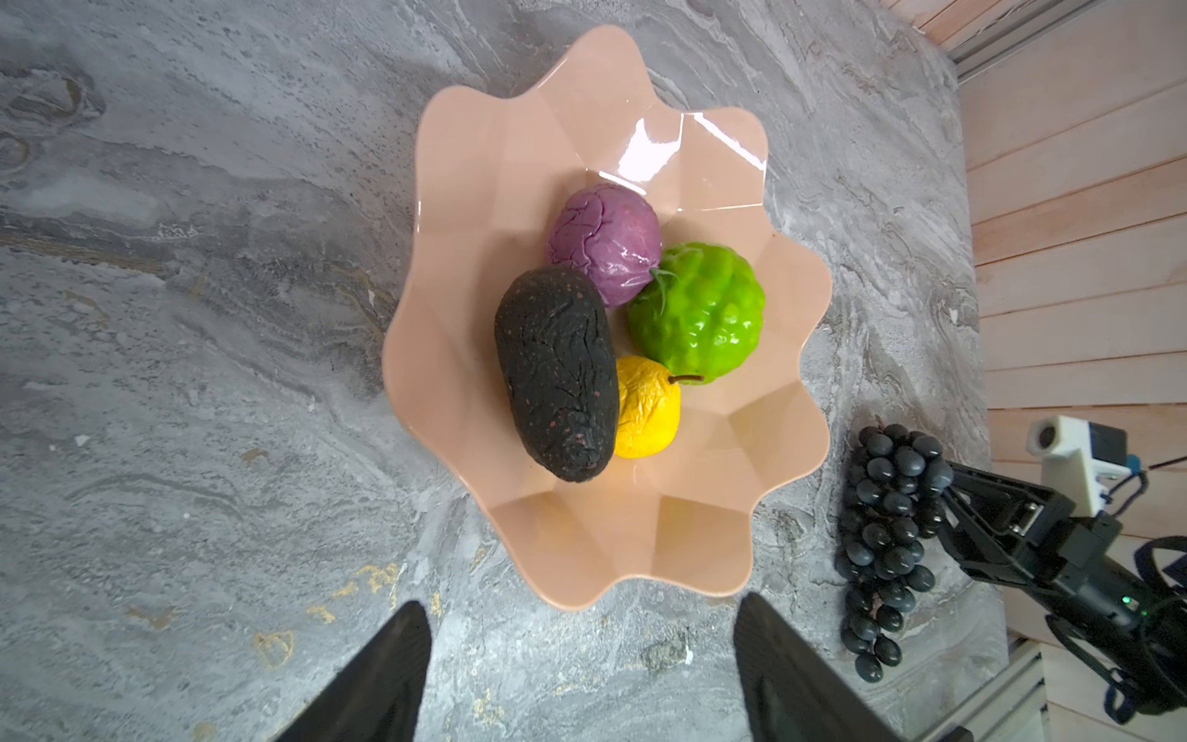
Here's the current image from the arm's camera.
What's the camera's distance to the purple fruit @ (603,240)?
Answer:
About 19.7 cm.
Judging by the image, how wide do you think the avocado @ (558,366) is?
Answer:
About 4.7 cm.
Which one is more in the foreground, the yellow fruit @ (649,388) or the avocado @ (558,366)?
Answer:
The avocado.
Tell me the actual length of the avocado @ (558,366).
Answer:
About 8.7 cm.
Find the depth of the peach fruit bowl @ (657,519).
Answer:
About 22.5 cm.
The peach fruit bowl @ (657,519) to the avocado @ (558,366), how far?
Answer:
About 10.6 cm.
